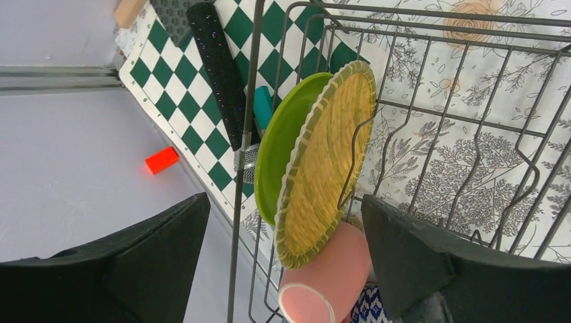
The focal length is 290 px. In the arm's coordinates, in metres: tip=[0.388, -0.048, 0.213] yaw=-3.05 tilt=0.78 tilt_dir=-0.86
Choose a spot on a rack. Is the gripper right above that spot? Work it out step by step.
Rack: pixel (510, 42)
Spot straight below the gripper: (375, 141)
Gap right in the image: about 0.105 m
Gap up in the image: about 0.095 m
Image right, in the arm's axes = (cos(yaw), sin(yaw)) = (cos(-3.05), sin(-3.05)) = (-0.996, -0.091)
Image up, in the arm's axes = (-sin(yaw), cos(yaw)) = (0.091, -0.996)
Move = gap right * image right + gap up * image up = 0.105 * (-0.996, -0.091) + 0.095 * (0.091, -0.996) = (-0.096, -0.104) m
Goal = tip + move = (0.388, -0.048) + (-0.096, -0.104) = (0.292, -0.152) m
Distance to move = sqrt((-0.096)^2 + (-0.104)^2) = 0.142 m
Lined up (within 0.02 m)? 0.142 >= 0.02, so no
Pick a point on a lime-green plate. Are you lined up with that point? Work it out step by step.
Lime-green plate: pixel (290, 114)
Spot straight below the gripper: (375, 141)
Gap right in the image: about -0.039 m
Gap up in the image: about 0.036 m
Image right, in the arm's axes = (cos(yaw), sin(yaw)) = (cos(-3.05), sin(-3.05)) = (-0.996, -0.091)
Image up, in the arm's axes = (-sin(yaw), cos(yaw)) = (0.091, -0.996)
Move = gap right * image right + gap up * image up = -0.039 * (-0.996, -0.091) + 0.036 * (0.091, -0.996) = (0.042, -0.032) m
Goal = tip + move = (0.388, -0.048) + (0.042, -0.032) = (0.430, -0.080) m
Distance to move = sqrt(0.042^2 + (-0.032)^2) = 0.053 m
Lined up (within 0.02 m)? 0.053 >= 0.02, so no
